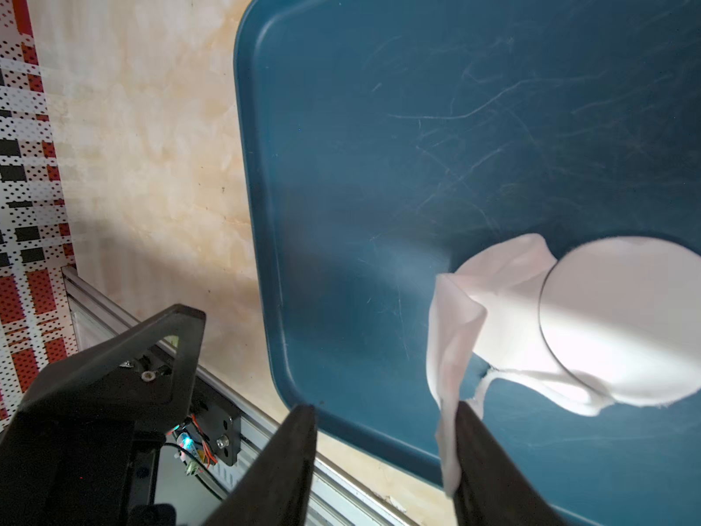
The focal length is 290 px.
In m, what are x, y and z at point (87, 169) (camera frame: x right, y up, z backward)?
(-0.304, 0.102, -0.370)

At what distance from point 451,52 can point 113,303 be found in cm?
47.7

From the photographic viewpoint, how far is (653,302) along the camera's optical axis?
0.344 ft

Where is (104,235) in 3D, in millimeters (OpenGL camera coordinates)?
(-291, 32, -380)

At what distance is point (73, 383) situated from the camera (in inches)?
5.82

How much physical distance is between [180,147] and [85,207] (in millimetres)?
226

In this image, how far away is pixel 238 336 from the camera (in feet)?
0.920

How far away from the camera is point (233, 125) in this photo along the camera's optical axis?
0.735ft

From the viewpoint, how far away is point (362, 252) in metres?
0.180

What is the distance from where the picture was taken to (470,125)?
0.430 feet

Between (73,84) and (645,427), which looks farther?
(73,84)

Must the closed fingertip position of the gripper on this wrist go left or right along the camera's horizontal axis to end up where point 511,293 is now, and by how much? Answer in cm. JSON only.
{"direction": "right", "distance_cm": 6.8}

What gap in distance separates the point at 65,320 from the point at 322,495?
1.612 ft

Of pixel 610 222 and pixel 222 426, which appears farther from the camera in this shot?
pixel 222 426

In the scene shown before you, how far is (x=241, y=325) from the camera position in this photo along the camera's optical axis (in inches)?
10.75

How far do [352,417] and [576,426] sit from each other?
0.140 meters

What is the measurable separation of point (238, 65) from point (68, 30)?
0.907 feet

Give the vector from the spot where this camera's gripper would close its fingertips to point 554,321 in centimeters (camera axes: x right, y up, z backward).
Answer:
(8.4, 2.5, -3.1)

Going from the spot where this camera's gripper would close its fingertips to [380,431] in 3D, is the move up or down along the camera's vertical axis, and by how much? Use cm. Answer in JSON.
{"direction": "down", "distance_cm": 6.0}

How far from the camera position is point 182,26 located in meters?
0.231

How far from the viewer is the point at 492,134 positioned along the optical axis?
12.7 cm

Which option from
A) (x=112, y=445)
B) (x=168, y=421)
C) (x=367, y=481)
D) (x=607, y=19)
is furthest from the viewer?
(x=367, y=481)

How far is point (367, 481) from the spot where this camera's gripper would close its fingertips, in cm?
17.4

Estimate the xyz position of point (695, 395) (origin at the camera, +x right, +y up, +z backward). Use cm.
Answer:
(13.9, -5.0, -10.6)

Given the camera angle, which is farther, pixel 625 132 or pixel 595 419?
pixel 595 419

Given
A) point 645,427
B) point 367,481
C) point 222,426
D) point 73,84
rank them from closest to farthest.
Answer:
point 645,427, point 367,481, point 222,426, point 73,84

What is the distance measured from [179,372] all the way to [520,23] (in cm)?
22.1
